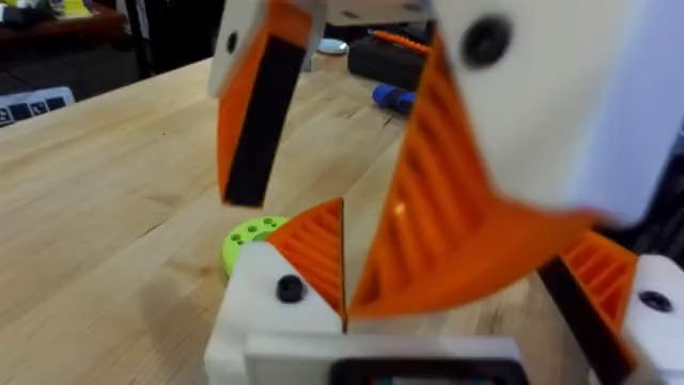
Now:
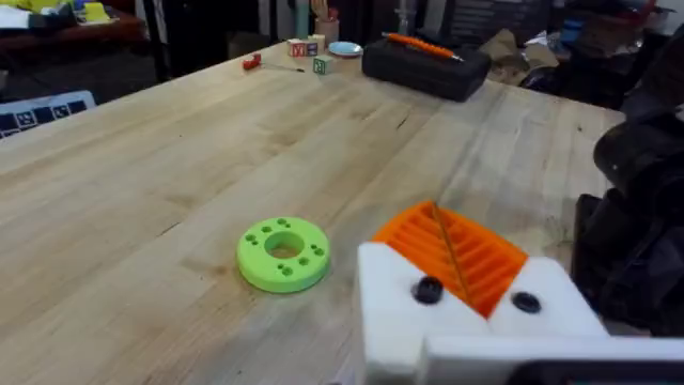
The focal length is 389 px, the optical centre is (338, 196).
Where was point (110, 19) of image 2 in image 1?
[89, 13]
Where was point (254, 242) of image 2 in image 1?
[240, 241]
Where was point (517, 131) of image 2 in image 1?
hidden
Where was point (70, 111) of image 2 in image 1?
[47, 108]
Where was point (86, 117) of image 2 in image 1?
[64, 114]
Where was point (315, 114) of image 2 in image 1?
[301, 112]
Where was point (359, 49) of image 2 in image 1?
[345, 47]
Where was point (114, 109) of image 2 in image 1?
[94, 106]
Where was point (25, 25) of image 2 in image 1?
[1, 18]
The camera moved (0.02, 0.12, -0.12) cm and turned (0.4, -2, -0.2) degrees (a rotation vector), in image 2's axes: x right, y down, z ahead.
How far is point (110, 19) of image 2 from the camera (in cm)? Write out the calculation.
Same point in image 1: (89, 13)
Lens distortion: small
Corrected for the turn = (89, 13) rotated by (-0.4, 2, 0.2) degrees = (109, 19)
Disparity in x = 109 - 110 = -1 px, too small to triangulate
Depth by eye: about 135.8 cm
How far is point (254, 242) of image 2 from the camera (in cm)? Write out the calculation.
Same point in image 1: (240, 241)
Lens distortion: small
Corrected for the turn = (240, 241) rotated by (-0.4, 2, 0.2) degrees = (254, 243)
Disparity in y = 243 - 242 = 1 px, too small to triangulate
Depth by eye: about 38.0 cm
